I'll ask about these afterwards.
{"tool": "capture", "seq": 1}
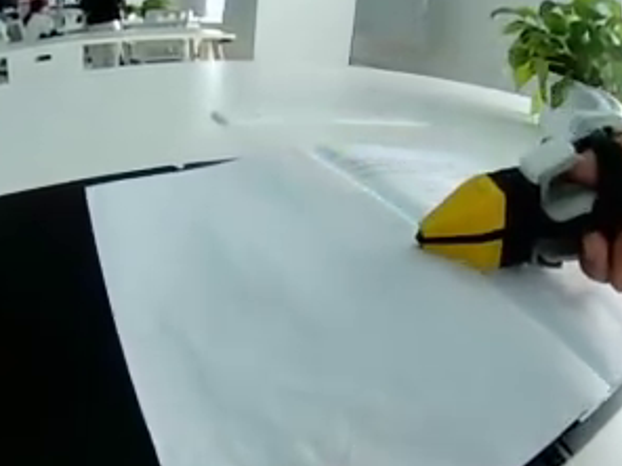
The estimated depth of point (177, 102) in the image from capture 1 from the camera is 22.1 in.
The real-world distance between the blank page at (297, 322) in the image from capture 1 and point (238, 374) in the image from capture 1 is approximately 1.5 in.
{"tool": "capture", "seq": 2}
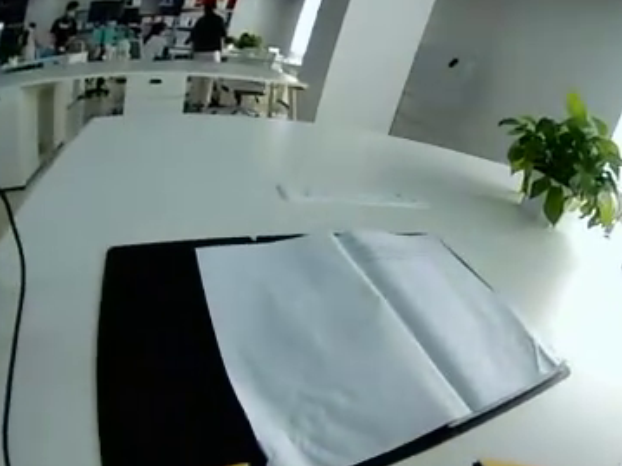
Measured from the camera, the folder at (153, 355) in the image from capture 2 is 10.9 in away.
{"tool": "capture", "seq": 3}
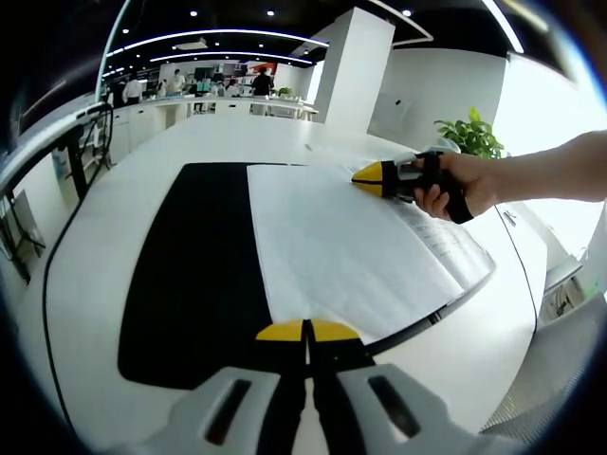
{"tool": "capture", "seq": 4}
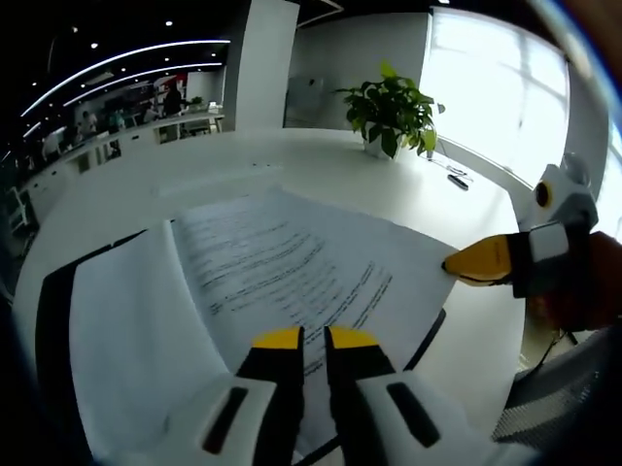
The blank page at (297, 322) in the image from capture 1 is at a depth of 7.3 in.
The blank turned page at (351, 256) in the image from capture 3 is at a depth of 7.1 in.
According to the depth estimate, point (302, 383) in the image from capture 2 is 10.9 in from the camera.
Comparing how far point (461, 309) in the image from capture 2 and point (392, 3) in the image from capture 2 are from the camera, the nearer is point (461, 309) in the image from capture 2.
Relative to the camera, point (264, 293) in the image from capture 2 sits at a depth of 14.6 in.
